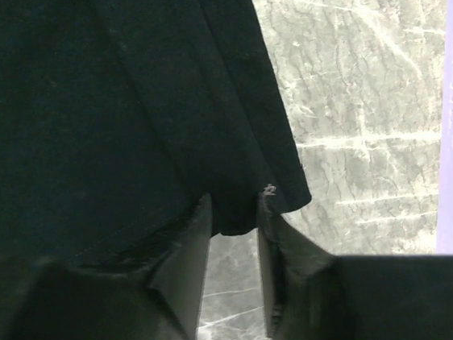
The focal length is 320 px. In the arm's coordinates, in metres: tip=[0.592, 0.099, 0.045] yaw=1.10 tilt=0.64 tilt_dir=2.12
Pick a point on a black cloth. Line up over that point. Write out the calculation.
Black cloth: pixel (130, 101)
Spot straight below the gripper: (225, 192)
Error right in the picture ~ -0.040 m
Error up in the picture ~ 0.046 m
Picture right, in the arm's axes = (cos(yaw), sin(yaw)) = (cos(1.10), sin(1.10)) = (0.454, 0.891)
Picture up, in the arm's axes = (-sin(yaw), cos(yaw)) = (-0.891, 0.454)
Move = error right * picture right + error up * picture up = -0.040 * (0.454, 0.891) + 0.046 * (-0.891, 0.454) = (-0.059, -0.015) m
Goal = tip + move = (0.592, 0.099) + (-0.059, -0.015) = (0.533, 0.084) m
Distance to move = sqrt((-0.059)**2 + (-0.015)**2) = 0.061 m
Lined up before moving (within 0.02 m)? 0.061 >= 0.02, so no
